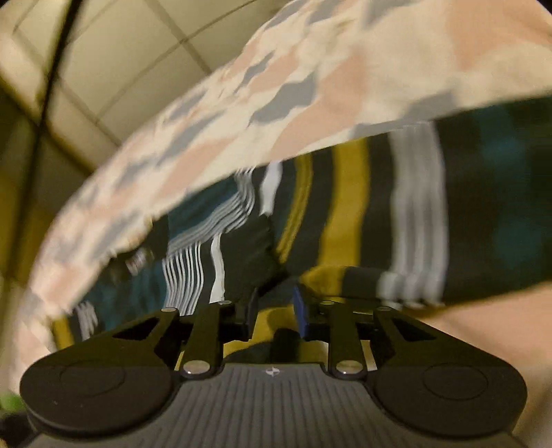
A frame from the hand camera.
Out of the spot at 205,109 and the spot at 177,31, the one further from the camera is the spot at 177,31.
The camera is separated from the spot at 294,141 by 30.0 centimeters.
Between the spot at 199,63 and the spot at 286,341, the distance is 189.2 centimeters.
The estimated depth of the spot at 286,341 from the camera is 15.1 centimeters.
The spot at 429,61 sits 17.2 centimeters from the camera.
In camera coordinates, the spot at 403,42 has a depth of 18.8 centimeters.
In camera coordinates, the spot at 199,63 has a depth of 147.0 centimeters.
